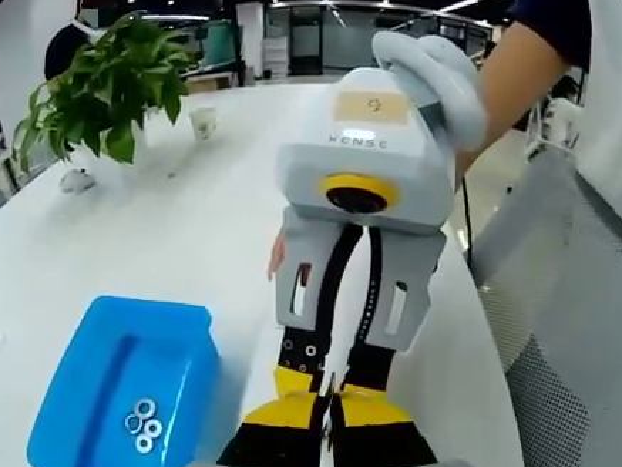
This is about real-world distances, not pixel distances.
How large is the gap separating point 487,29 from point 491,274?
657.5 cm

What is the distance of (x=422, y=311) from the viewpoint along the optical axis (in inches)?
5.30

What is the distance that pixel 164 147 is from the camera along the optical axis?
27.76 inches

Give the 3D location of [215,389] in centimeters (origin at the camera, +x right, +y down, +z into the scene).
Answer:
(-7.7, 12.2, 20.6)

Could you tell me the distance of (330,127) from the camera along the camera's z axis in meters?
0.094

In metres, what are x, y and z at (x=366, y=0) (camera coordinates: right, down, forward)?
(1.009, -4.605, 4.504)

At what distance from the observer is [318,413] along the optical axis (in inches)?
3.65

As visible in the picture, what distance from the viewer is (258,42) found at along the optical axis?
523.8 cm

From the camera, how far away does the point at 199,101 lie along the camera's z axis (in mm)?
1245

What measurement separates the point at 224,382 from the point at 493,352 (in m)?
0.235

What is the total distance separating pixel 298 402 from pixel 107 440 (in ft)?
0.640

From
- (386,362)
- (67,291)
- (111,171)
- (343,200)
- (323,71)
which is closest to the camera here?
(343,200)

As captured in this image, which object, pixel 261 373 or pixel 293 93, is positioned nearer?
pixel 261 373

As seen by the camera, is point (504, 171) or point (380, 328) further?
point (504, 171)

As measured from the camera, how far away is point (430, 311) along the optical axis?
10.43 inches

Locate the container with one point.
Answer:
(93, 450)

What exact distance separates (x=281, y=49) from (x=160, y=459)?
21.709ft

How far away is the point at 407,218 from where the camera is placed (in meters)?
0.118
